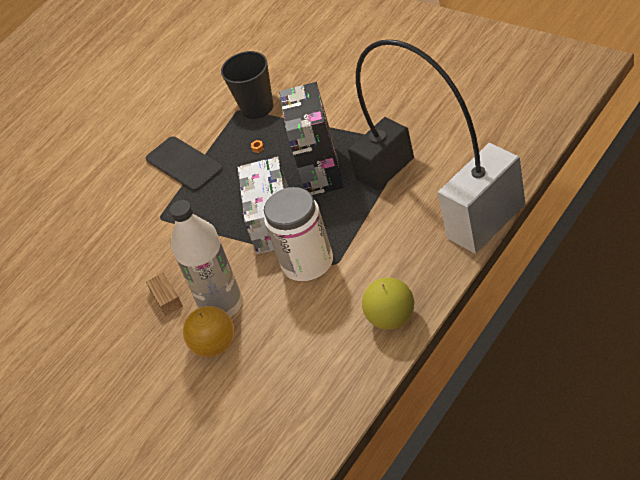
the jar at pixel [298, 234] compared to the point at [181, 21], nearer ... the jar at pixel [298, 234]
distance from camera to the point at [198, 172] ... 6.8 ft
the box at pixel [311, 138] depth ... 6.2 ft
3D distance between the point at [198, 172] and the box at pixel [311, 138] ... 0.9 ft
the point at [231, 6] camera range ... 7.8 ft
distance camera to the block at pixel [164, 294] ... 6.1 ft
the phone at pixel [184, 163] depth value ... 6.8 ft
